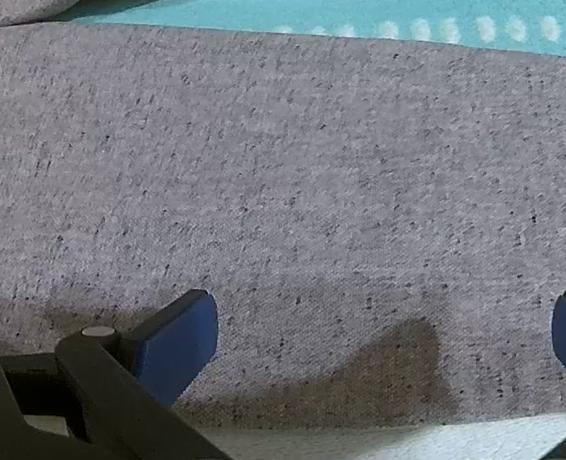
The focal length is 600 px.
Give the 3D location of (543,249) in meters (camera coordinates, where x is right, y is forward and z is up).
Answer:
(0.094, 0.201, -0.008)

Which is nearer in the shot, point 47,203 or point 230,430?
point 230,430

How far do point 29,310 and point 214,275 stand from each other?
2.87 inches

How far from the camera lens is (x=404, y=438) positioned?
0.586ft

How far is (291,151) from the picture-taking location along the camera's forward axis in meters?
0.225

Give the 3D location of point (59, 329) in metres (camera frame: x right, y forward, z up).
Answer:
(-0.081, 0.202, -0.037)

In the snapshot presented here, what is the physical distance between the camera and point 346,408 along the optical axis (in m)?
0.185

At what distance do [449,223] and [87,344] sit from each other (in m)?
0.148

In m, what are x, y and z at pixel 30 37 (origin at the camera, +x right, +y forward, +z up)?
(-0.129, 0.267, 0.091)

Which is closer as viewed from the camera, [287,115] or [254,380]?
[254,380]

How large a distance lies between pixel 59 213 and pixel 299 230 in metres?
0.095

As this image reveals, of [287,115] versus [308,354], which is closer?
[308,354]

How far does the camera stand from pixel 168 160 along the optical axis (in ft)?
0.751

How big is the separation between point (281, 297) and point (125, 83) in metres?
0.118

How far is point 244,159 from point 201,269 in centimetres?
4.6

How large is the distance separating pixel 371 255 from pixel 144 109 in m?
0.112

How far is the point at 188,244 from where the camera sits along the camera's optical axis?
0.699 ft

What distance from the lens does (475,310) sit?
194 mm

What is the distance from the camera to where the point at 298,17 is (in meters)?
0.273

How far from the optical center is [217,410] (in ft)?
0.615

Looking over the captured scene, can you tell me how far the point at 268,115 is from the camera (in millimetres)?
233
